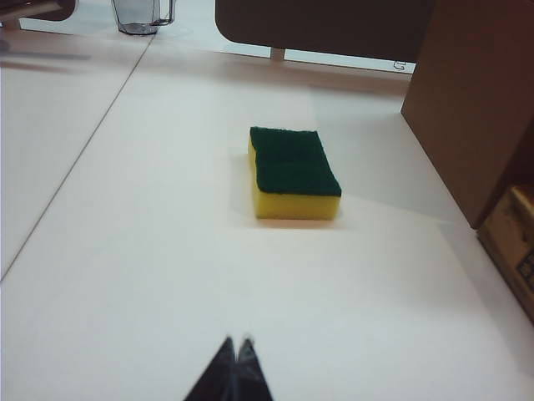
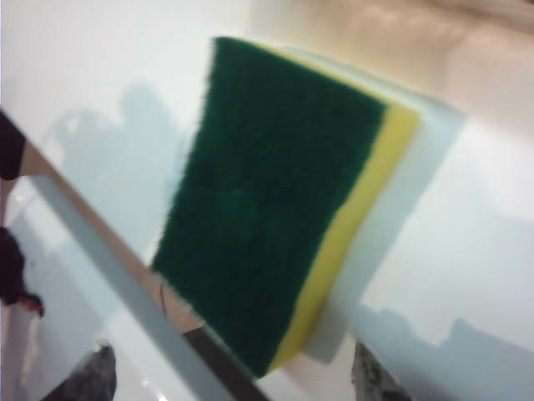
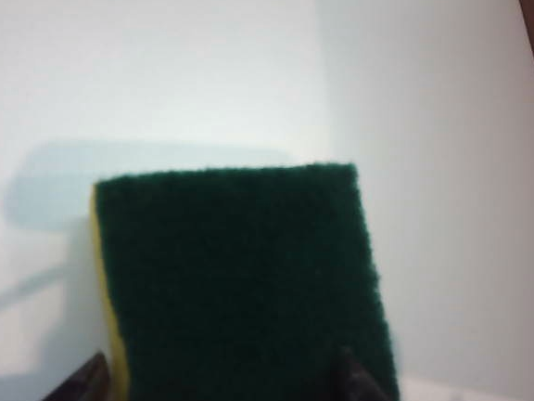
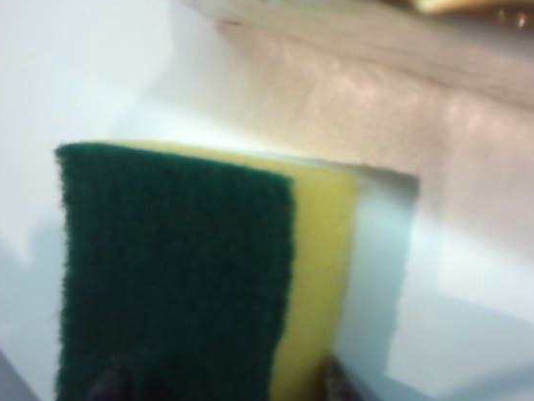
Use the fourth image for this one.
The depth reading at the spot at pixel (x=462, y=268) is 8.2 centimeters.
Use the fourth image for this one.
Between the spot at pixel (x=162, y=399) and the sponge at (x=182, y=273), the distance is 2.9 centimeters.
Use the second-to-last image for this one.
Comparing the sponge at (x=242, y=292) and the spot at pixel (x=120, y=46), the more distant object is the spot at pixel (x=120, y=46).
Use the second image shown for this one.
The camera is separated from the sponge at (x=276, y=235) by 12.4 centimeters.
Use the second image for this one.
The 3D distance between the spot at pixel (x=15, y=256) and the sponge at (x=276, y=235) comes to 32.5 centimeters.
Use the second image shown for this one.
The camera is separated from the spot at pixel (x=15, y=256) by 34.6 centimeters.
